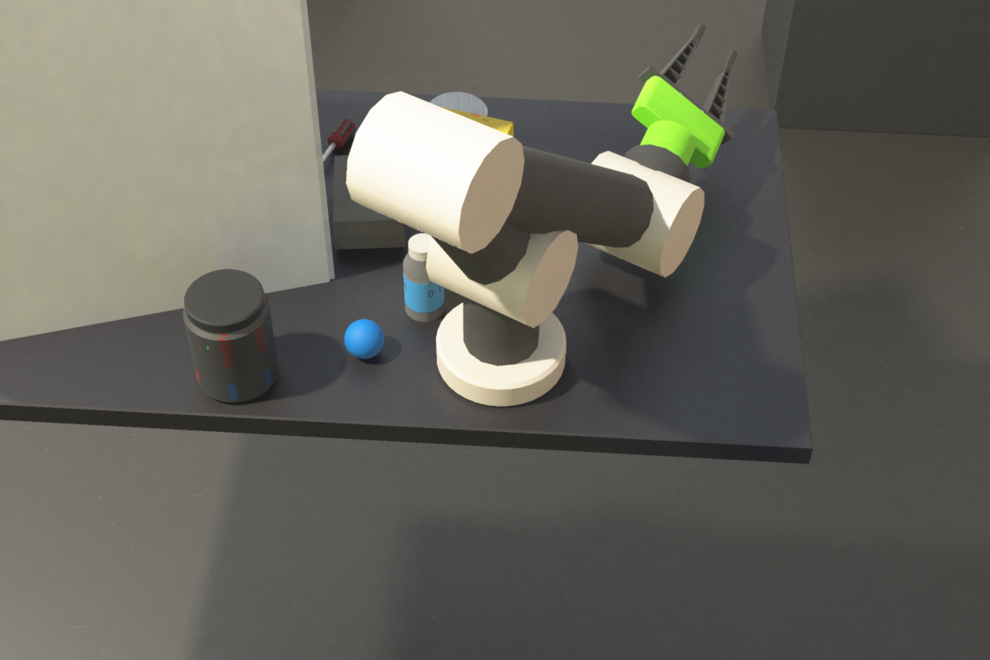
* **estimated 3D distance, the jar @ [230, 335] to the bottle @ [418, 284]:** 0.22 metres.
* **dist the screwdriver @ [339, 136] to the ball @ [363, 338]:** 0.36 metres.
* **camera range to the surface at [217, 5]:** 1.38 metres.
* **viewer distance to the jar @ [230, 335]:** 1.47 metres.
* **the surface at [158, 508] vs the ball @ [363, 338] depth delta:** 0.95 metres.
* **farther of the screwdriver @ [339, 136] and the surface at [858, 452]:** The surface at [858, 452].
